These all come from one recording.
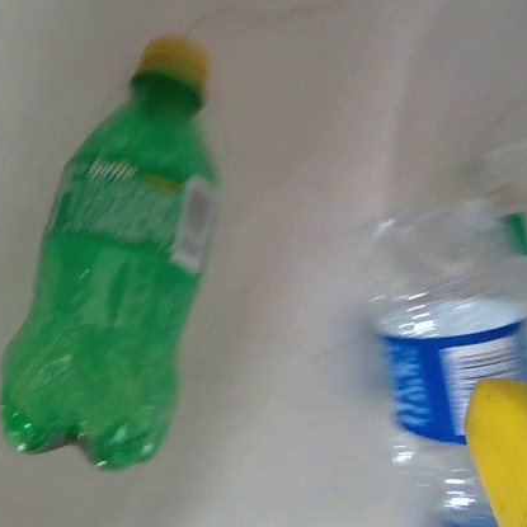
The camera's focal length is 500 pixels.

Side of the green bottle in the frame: left.
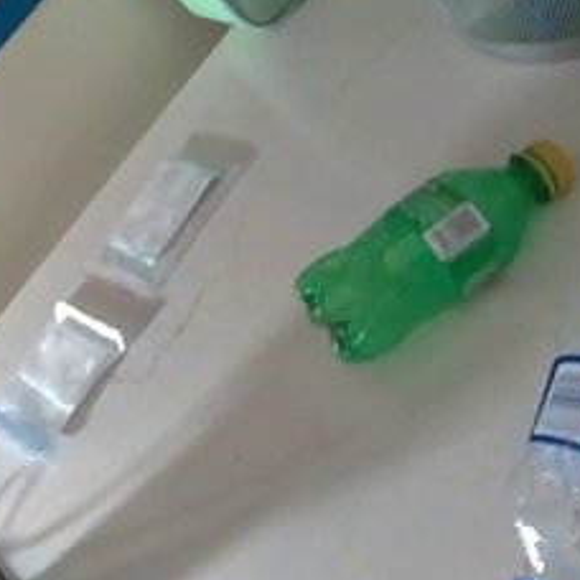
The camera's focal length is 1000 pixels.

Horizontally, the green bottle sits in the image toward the right.
